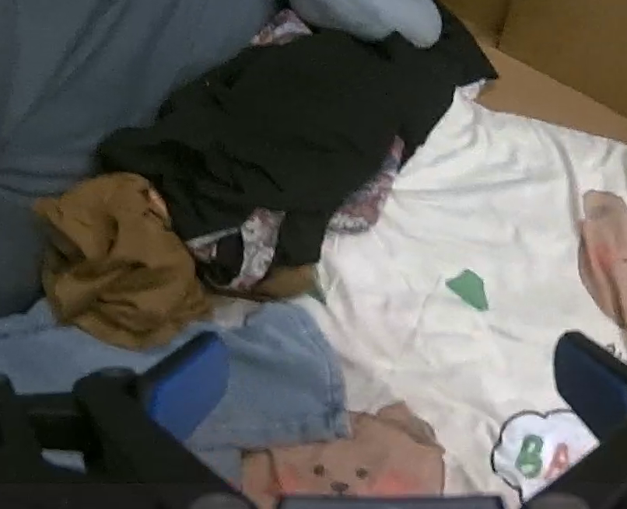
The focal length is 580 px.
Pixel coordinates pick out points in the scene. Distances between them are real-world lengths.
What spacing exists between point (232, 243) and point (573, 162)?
45.0 cm

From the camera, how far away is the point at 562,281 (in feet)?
1.998

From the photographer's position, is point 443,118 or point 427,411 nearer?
point 427,411

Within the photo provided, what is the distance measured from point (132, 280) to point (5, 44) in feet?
0.851

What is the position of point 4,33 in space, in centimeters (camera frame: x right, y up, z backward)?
(-30.4, 20.1, -46.8)

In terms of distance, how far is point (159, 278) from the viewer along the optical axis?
0.513m

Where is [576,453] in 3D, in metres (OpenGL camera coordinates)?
(0.256, -0.205, -0.510)

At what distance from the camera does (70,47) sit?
1.706 feet

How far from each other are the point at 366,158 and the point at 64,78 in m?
0.342

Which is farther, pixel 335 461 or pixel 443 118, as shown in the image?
pixel 443 118

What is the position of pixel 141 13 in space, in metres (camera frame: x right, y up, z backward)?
(-0.192, 0.254, -0.567)

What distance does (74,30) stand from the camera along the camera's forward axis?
0.516 metres

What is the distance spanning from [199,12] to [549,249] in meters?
0.493

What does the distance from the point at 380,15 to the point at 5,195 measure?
47.4 cm

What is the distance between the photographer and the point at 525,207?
0.658 meters

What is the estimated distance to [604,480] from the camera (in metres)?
0.064

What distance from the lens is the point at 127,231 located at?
1.654 feet

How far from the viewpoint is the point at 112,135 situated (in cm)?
58.2

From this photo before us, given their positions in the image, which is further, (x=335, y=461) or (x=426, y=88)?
(x=426, y=88)

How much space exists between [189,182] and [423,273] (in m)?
0.269

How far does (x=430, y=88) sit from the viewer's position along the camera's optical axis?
66.2cm
